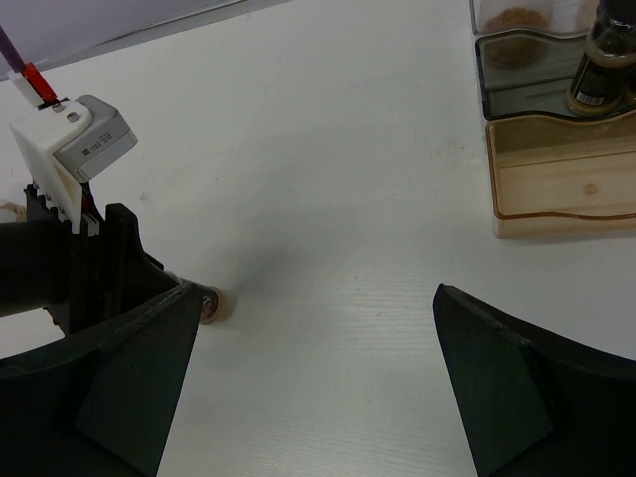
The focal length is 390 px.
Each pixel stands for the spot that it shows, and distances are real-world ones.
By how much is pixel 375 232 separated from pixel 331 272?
0.187ft

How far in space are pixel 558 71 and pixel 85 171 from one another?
15.37 inches

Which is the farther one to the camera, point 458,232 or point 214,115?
point 214,115

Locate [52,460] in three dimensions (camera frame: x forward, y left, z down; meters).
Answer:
(0.071, 0.048, 0.041)

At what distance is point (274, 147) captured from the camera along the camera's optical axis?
0.442 metres

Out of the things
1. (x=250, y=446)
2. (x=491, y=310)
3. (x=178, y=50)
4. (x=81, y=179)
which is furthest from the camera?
(x=178, y=50)

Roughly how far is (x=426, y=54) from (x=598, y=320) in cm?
29.6

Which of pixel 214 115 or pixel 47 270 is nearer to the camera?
pixel 47 270

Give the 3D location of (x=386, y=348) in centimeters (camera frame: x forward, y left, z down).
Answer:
(34.0, -6.2, 9.7)

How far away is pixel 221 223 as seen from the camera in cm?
43.9

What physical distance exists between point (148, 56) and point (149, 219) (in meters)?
0.265

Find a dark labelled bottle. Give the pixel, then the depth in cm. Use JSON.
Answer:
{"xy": [599, 70], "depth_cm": 27.9}

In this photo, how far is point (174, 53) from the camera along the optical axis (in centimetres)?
55.2

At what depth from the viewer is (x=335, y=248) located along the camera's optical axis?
382mm

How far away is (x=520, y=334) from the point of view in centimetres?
9.1

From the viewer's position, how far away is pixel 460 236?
0.344 meters

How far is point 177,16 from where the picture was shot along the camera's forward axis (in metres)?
0.584

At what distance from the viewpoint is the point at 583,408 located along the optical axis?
6.4cm
